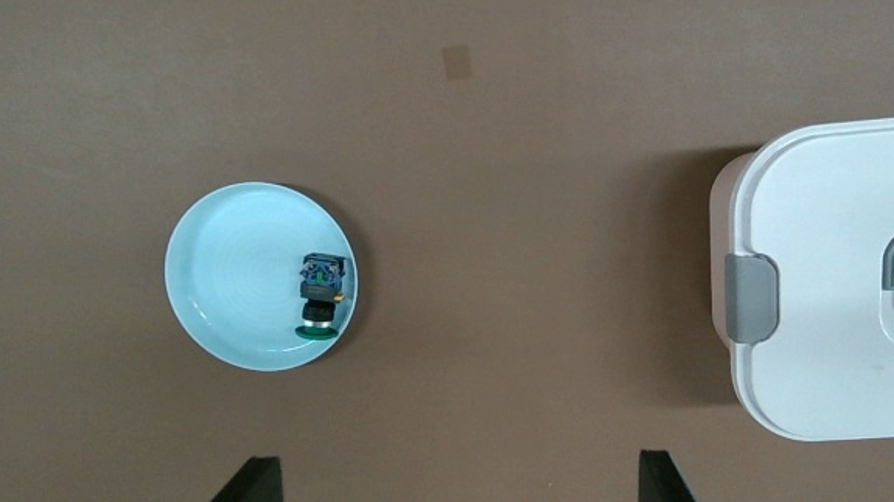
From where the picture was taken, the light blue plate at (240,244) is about 58.0 cm away.
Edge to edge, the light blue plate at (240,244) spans 18.4 cm.
